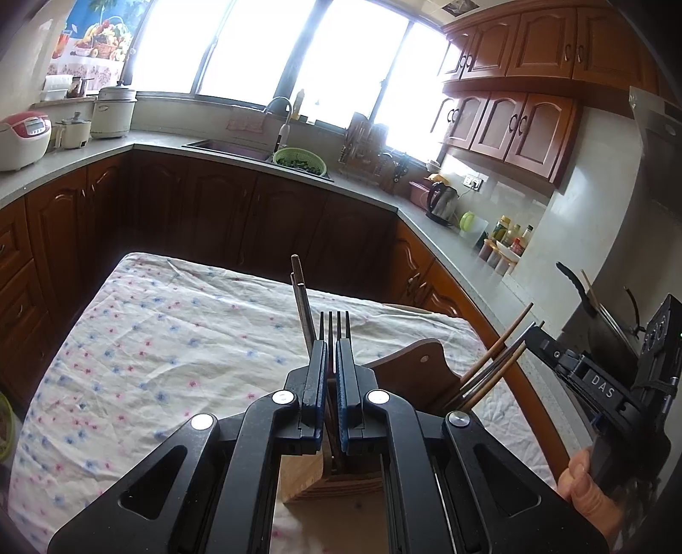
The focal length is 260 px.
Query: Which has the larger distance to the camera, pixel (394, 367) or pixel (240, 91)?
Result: pixel (240, 91)
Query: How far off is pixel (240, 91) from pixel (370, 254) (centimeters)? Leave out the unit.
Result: 147.7
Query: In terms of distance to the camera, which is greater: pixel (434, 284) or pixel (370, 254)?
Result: pixel (370, 254)
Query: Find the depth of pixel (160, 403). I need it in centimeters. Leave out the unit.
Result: 21.9
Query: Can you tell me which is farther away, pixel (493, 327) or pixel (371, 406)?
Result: pixel (493, 327)
